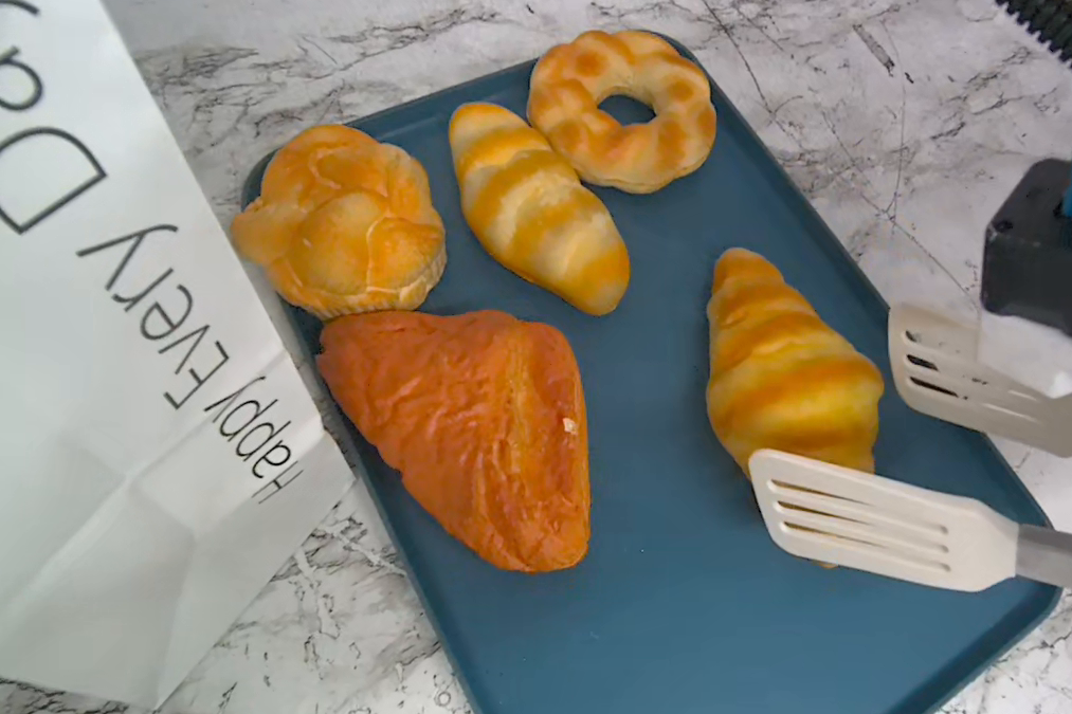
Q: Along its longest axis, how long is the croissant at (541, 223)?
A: around 125 millimetres
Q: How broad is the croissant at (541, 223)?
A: around 57 millimetres
